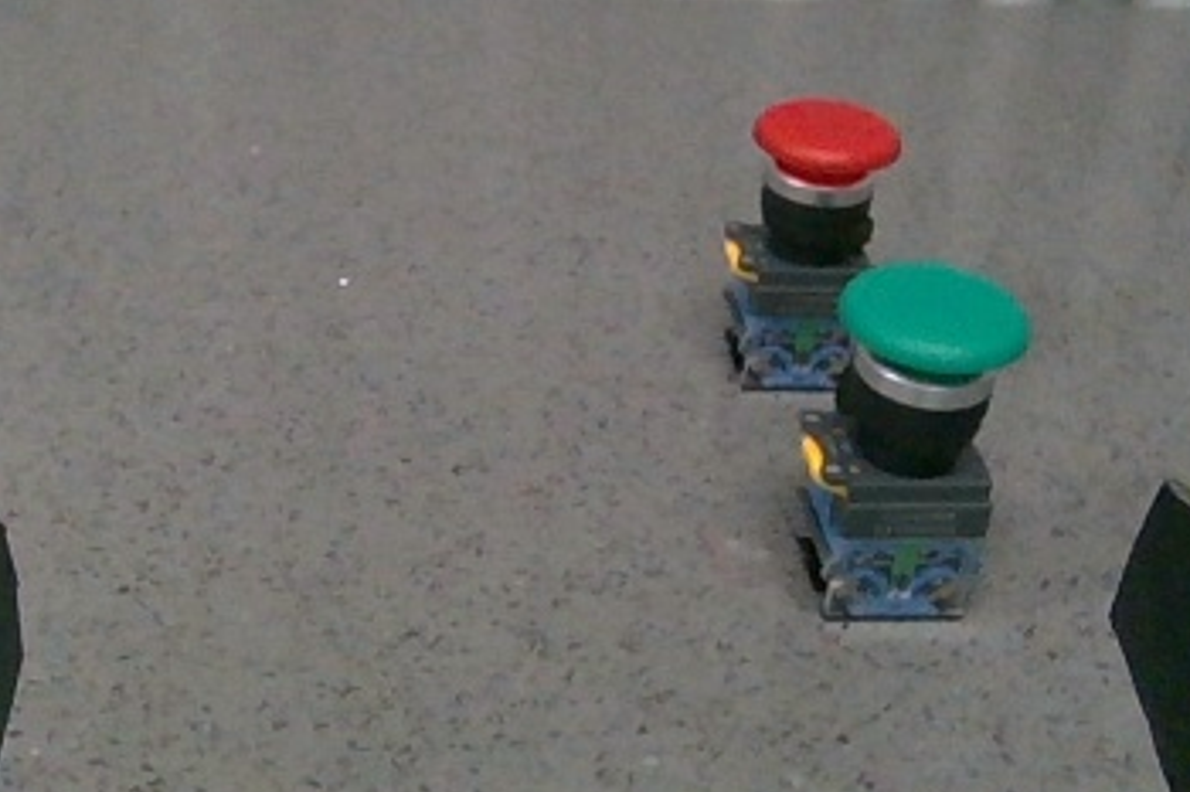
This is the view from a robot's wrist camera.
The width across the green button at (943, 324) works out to 3.6 cm.
